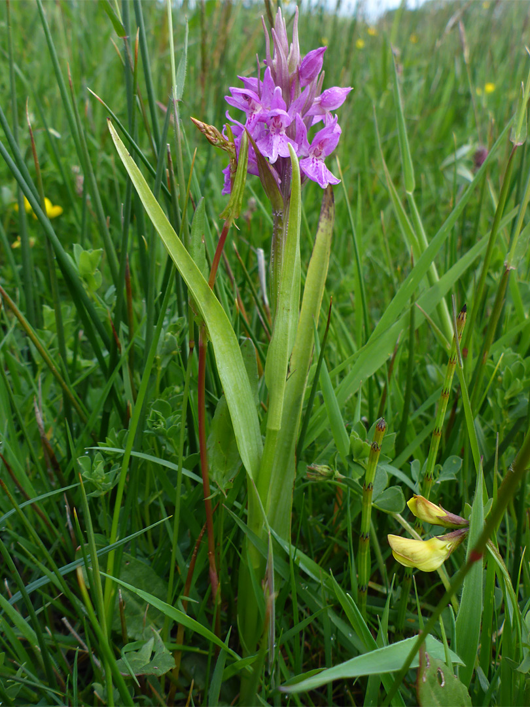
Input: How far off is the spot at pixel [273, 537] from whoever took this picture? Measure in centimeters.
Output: Around 19.1 cm.
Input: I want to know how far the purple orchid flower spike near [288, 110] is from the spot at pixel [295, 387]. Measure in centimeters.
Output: Around 8.4 cm.
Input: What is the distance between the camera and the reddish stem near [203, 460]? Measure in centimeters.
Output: Around 18.5 cm.
